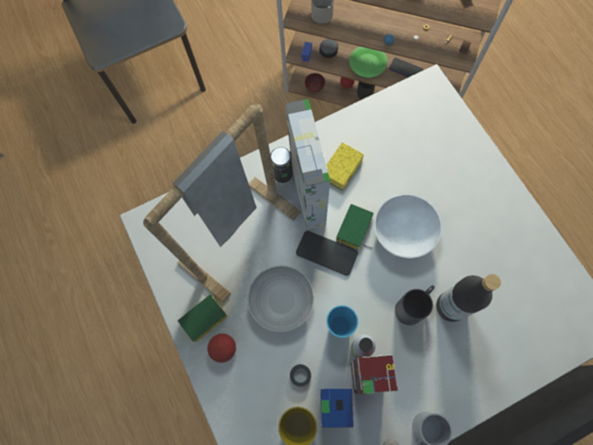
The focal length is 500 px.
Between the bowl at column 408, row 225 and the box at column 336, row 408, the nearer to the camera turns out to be the box.
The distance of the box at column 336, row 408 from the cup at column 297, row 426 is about 0.16 m.
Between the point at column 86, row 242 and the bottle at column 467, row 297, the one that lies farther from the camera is the point at column 86, row 242.
